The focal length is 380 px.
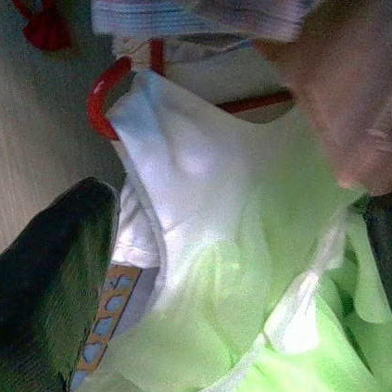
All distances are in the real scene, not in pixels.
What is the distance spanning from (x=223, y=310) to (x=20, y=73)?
1.200ft

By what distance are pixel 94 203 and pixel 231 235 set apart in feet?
0.457

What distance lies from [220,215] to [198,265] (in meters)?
0.030

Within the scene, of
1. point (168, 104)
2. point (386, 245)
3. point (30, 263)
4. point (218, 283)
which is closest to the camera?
point (30, 263)

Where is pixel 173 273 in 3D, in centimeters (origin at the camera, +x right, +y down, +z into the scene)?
(-1.1, 4.0, 19.6)

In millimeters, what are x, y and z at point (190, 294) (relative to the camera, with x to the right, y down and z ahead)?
(-3, 52, 203)

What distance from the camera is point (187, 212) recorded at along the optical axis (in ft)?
0.646

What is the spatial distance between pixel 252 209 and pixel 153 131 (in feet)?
0.268

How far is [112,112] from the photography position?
16.9 centimetres

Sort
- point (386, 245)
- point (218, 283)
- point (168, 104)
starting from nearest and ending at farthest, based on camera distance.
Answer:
point (386, 245), point (168, 104), point (218, 283)

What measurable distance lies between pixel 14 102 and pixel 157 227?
0.338 m

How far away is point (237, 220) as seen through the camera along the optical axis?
0.218 m

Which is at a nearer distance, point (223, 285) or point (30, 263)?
point (30, 263)

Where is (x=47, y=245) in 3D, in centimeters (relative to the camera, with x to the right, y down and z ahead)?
(-2.6, 0.9, 6.8)

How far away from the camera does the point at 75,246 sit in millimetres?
71

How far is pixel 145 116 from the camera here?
174 millimetres

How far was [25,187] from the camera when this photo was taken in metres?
0.497

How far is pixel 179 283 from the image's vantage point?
0.654ft

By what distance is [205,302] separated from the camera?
0.210 meters

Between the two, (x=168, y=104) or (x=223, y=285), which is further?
(x=223, y=285)

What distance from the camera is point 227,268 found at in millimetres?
214

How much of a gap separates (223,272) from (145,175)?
73 millimetres
